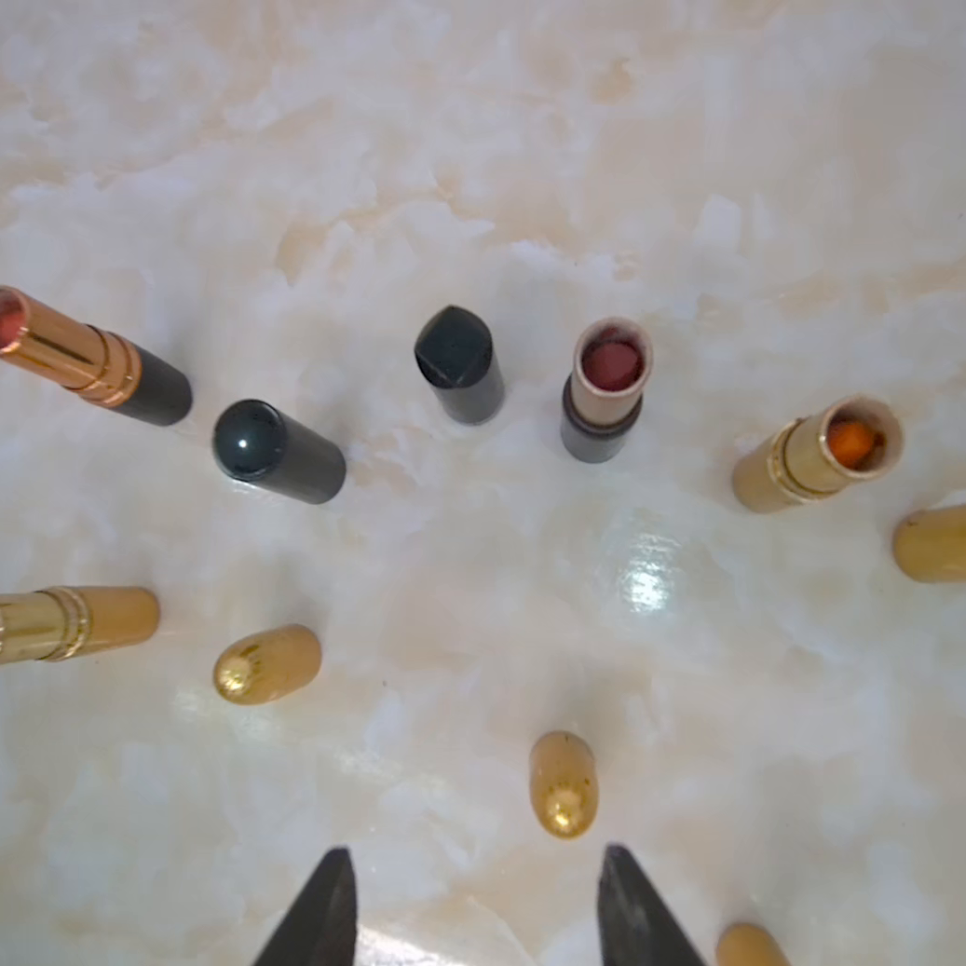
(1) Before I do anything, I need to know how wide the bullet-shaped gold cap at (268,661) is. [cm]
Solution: I'd say 1.8 centimeters.
